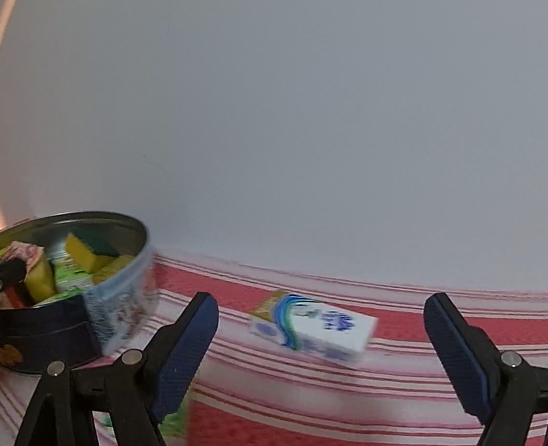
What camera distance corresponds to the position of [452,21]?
24.0 cm

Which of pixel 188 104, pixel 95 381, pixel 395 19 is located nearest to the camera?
pixel 95 381

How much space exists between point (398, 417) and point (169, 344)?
0.602ft

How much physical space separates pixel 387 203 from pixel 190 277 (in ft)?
0.882

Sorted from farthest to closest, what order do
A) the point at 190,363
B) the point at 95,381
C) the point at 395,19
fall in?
the point at 395,19
the point at 190,363
the point at 95,381

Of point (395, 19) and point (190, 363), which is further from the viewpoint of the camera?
point (395, 19)

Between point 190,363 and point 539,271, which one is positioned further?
point 539,271

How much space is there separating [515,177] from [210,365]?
1.318 ft

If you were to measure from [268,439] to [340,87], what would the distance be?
34.8cm

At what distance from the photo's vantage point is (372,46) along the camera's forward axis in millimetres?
285

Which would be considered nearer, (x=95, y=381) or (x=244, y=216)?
(x=95, y=381)

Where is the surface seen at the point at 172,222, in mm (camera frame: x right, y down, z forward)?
(-156, 0, 439)

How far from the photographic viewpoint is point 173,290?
343mm

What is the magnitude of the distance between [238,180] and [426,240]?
258 millimetres

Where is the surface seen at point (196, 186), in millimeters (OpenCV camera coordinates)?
(-108, -50, 403)

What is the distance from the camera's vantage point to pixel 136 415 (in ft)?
0.174

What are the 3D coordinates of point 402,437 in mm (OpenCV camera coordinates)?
(82, 151, 154)

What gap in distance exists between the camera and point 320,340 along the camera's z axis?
232 mm

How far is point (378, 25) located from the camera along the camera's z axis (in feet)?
0.892

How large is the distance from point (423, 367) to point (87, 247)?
15.08 inches

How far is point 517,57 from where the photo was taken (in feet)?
0.743

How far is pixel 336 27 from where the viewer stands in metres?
0.286

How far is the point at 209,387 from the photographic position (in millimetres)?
207
